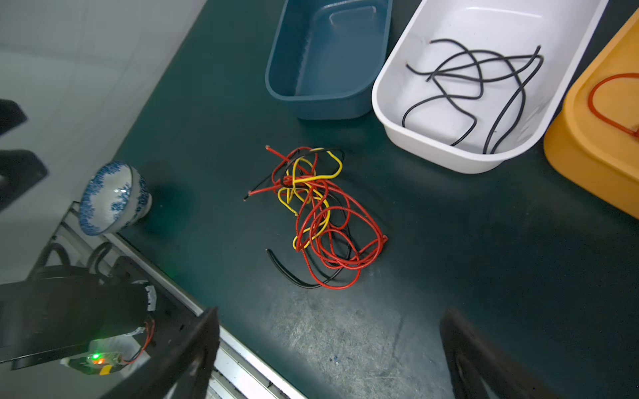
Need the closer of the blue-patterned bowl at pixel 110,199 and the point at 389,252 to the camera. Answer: The point at 389,252.
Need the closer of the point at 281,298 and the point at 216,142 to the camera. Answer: The point at 281,298.
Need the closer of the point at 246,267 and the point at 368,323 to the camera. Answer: The point at 368,323.
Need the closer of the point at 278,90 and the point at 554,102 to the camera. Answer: The point at 554,102.
